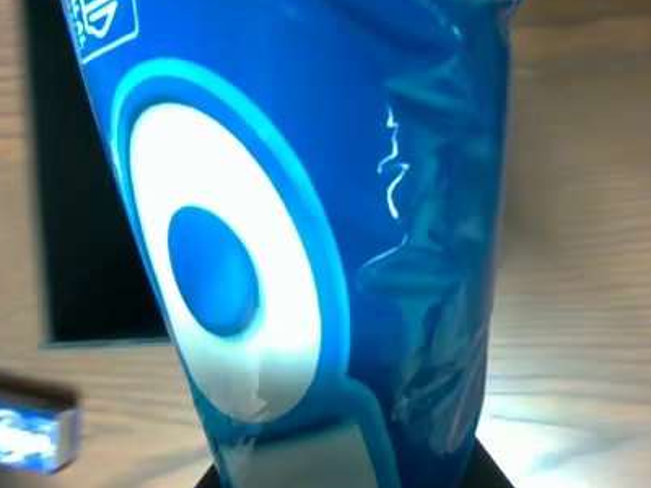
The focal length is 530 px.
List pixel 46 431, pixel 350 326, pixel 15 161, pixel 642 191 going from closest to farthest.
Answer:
pixel 350 326, pixel 642 191, pixel 46 431, pixel 15 161

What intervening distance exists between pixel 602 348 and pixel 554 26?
0.160 metres

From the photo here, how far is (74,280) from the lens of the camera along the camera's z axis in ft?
0.851

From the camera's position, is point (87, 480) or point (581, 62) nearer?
point (581, 62)

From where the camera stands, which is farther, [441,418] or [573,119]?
[573,119]

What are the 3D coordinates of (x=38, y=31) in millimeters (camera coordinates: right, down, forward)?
(-137, -102, 256)

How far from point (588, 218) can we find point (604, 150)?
0.111 ft

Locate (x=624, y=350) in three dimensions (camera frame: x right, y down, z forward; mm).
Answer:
(144, 51, 248)

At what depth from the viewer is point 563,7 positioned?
25.3 centimetres

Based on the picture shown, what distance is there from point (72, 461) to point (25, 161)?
19.6cm

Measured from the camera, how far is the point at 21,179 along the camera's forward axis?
1.146 ft

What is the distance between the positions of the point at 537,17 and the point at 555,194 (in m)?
0.088

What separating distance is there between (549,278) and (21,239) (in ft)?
1.060

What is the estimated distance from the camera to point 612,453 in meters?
0.250

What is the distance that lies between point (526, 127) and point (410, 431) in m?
0.239

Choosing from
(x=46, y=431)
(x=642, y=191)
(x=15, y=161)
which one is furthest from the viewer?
(x=15, y=161)

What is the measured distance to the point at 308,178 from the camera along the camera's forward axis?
0.160 ft

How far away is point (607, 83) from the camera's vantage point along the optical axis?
24.8 cm

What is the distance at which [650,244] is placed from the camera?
244 mm

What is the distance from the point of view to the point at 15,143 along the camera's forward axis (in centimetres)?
35.0

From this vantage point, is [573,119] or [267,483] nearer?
[267,483]

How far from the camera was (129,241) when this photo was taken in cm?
29.4

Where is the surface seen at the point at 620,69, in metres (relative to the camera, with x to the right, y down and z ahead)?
(0.142, -0.084, 0.246)
